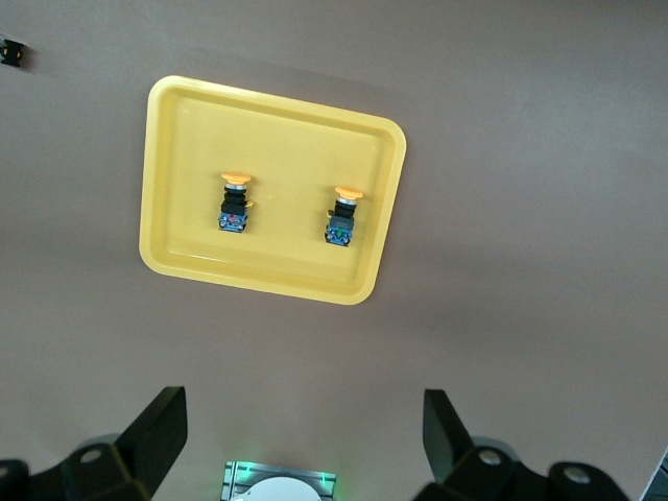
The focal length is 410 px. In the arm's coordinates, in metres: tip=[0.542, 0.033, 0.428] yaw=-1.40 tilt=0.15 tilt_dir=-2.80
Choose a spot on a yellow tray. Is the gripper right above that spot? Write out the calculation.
Yellow tray: pixel (300, 148)
Going straight down, the gripper lands at: (318, 216)
Gap right in the picture ≈ -0.022 m
Gap up in the picture ≈ 0.095 m
Picture right, in the arm's axes = (cos(yaw), sin(yaw)) = (cos(-1.40), sin(-1.40)) = (0.170, -0.985)
Picture up, in the arm's axes = (-sin(yaw), cos(yaw)) = (0.985, 0.170)
Move = gap right × picture right + gap up × picture up = -0.022 × (0.170, -0.985) + 0.095 × (0.985, 0.170) = (0.090, 0.038) m
New position = tip + move = (0.542, 0.033) + (0.090, 0.038) = (0.632, 0.071) m
Distance to move = √(0.090² + 0.038²) = 0.098 m
Lined up (within 0.02 m)? 0.098 ≥ 0.02, so no
